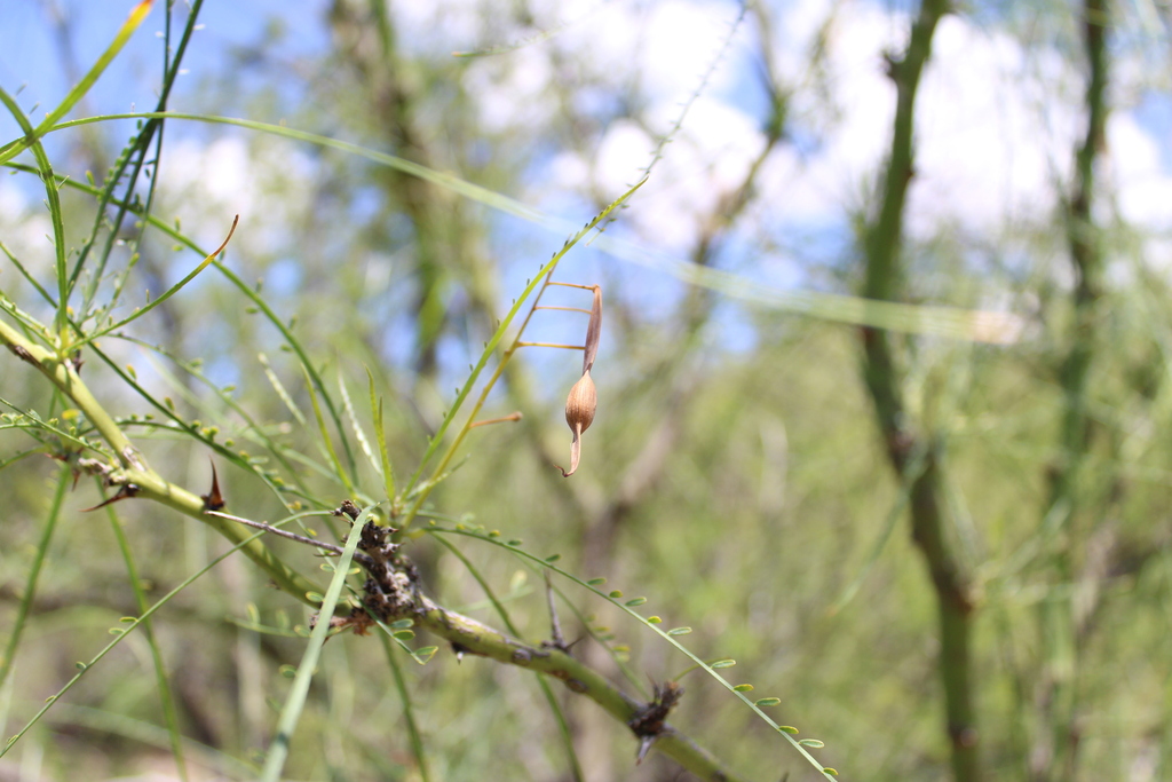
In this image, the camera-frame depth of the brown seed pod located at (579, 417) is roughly 12 inches.
